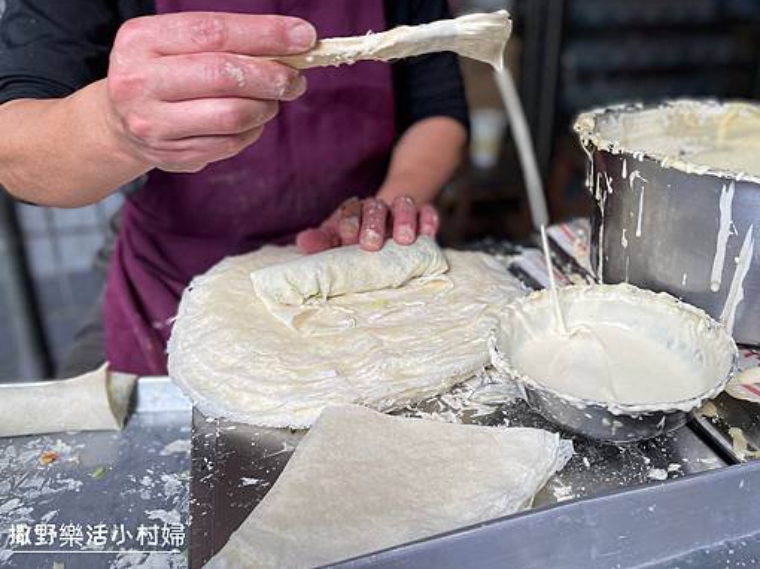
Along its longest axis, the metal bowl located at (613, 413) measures 175 millimetres.
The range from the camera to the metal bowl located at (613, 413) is 856 millimetres.
